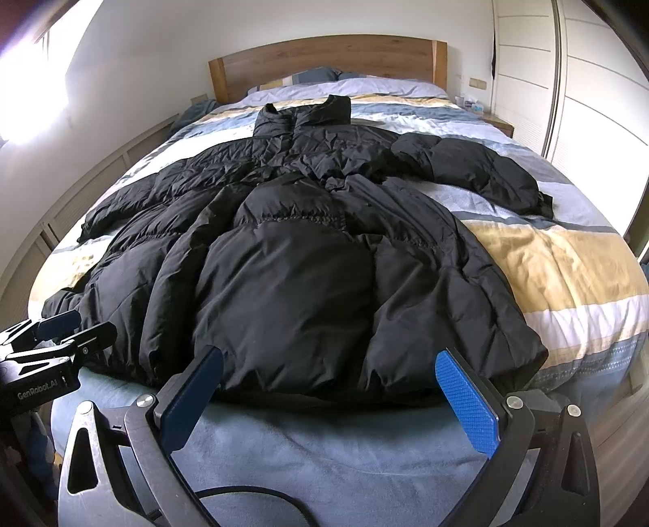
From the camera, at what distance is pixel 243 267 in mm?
184

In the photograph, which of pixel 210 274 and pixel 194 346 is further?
pixel 210 274

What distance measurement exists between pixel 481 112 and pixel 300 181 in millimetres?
1932

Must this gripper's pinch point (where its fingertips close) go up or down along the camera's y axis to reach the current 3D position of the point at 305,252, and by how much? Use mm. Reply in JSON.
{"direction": "up", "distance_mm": 54}

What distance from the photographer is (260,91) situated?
127.1 centimetres

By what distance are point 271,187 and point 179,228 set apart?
0.118 m

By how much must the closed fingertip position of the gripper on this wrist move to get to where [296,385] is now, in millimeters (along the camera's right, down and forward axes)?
(-20, 28, 8)

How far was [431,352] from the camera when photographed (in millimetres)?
139

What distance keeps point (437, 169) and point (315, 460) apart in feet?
1.372

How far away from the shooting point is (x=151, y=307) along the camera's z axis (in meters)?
0.168

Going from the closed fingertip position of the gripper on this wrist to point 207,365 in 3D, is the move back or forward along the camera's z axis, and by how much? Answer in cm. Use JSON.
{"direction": "back", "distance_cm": 3.8}

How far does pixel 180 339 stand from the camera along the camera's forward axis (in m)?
0.163

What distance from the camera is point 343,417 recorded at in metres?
0.164

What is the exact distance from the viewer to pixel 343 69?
4.319 feet

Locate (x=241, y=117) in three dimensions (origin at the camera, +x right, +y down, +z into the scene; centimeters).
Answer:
(-42.9, -78.4, 100.5)

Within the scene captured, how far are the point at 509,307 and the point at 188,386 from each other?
20.1 centimetres

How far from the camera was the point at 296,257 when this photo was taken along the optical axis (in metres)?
0.185

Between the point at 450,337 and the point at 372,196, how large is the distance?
8.13 inches

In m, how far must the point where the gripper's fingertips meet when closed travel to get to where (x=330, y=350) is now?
0.017

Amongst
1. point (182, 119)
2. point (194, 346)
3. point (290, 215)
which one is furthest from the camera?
point (182, 119)

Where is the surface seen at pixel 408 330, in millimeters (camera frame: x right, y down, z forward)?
(51, 34, 152)

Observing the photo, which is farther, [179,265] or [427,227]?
[427,227]

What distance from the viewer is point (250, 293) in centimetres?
17.1

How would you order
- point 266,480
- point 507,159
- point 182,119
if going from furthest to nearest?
point 182,119, point 507,159, point 266,480

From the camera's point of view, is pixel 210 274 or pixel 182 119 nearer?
pixel 210 274

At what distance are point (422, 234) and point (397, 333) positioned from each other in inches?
5.83

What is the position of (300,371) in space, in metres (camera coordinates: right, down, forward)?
(-0.016, 0.055, 0.138)
